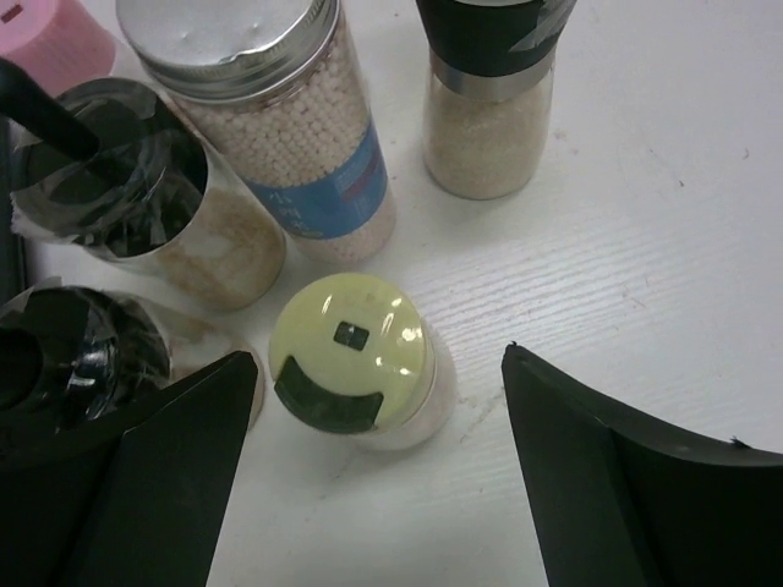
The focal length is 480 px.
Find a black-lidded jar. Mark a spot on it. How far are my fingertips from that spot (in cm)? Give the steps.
Where the fingertips would meet: pixel (377, 360), depth ≈ 14.9 cm
Black-lidded jar: pixel (155, 204), depth ≈ 16.3 cm
Ahead = object depth - fingertip depth = 16.3 - 14.9 = 1.4 cm
Right of the fingertips ≈ -7.6 cm
Down from the fingertips ≈ -5.1 cm
Total distance = sqrt(ahead^2 + right^2 + down^2) = sqrt(1.4^2 + (-7.6)^2 + (-5.1)^2) = 9.3 cm
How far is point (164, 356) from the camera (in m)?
0.163
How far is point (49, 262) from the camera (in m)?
0.282
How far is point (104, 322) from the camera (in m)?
0.148
